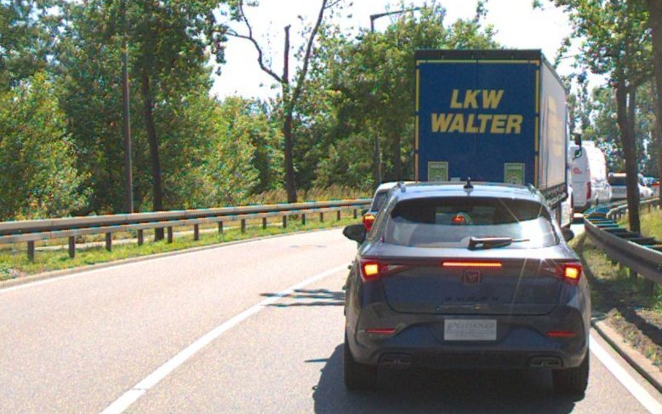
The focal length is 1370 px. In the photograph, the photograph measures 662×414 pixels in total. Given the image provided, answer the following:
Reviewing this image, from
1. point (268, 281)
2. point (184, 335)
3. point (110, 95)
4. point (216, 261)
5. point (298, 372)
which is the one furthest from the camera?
point (110, 95)

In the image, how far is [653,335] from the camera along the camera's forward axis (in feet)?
39.5

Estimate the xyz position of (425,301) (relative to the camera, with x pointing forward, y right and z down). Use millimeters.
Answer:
(8781, 608, 578)

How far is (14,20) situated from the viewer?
55.7m

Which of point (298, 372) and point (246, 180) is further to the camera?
point (246, 180)

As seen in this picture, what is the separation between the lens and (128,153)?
126 feet

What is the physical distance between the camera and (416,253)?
8.87 meters

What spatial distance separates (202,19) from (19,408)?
23764 millimetres

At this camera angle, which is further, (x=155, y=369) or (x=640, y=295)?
(x=640, y=295)

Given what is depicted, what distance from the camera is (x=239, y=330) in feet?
44.4

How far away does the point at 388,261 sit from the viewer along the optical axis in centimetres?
890

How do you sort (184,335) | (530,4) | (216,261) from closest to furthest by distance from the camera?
1. (184,335)
2. (216,261)
3. (530,4)

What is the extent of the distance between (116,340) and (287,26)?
31.7 m

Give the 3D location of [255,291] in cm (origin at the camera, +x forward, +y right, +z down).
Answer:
(1847, -100, 108)

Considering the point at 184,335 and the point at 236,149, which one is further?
the point at 236,149

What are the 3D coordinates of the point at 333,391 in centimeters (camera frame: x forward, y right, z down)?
(978, 2, 124)

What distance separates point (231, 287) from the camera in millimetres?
19160

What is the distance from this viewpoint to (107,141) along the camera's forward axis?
4571 cm

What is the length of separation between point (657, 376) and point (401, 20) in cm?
4371

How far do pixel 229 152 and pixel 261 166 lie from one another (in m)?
10.6

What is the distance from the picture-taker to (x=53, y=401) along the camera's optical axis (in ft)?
30.5

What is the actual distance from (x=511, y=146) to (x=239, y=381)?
18007mm

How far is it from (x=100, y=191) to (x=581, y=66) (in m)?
19.3
